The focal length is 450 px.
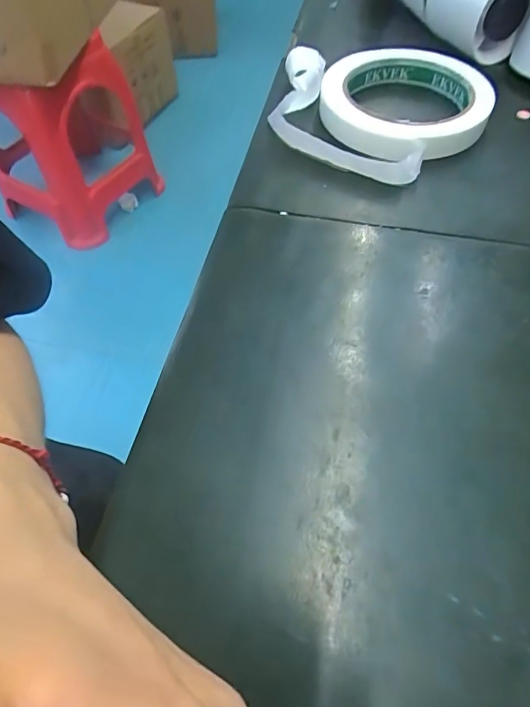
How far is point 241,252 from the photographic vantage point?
0.740 ft

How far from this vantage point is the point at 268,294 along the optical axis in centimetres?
21.2

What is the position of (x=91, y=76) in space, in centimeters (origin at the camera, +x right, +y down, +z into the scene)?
(-41.3, -66.1, 107.0)

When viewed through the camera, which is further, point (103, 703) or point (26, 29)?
point (26, 29)

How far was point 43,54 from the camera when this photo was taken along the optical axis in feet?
2.88

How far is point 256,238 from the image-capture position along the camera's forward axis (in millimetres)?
231

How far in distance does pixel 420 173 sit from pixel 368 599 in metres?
0.22

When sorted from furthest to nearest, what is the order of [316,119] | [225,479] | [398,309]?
[316,119], [398,309], [225,479]

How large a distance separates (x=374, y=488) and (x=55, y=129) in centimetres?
115.5

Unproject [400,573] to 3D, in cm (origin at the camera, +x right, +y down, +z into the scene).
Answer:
(4.5, 7.3, 15.0)

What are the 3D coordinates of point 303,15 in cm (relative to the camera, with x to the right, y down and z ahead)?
(3.7, -32.4, 43.0)

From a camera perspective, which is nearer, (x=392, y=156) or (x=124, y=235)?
(x=392, y=156)

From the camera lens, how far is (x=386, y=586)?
0.485 feet

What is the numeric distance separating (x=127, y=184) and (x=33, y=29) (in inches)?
21.09

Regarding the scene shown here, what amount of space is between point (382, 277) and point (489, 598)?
0.14 m

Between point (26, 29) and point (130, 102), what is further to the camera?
point (130, 102)

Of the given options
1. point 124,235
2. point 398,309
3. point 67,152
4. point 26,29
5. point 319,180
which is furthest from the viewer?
point 124,235

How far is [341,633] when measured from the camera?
0.14m

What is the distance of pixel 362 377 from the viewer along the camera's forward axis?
19.0 centimetres

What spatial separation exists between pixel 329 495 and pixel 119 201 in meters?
1.28

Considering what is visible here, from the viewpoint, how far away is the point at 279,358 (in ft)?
0.65

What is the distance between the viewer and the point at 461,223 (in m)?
0.24

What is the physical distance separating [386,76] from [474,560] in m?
0.30
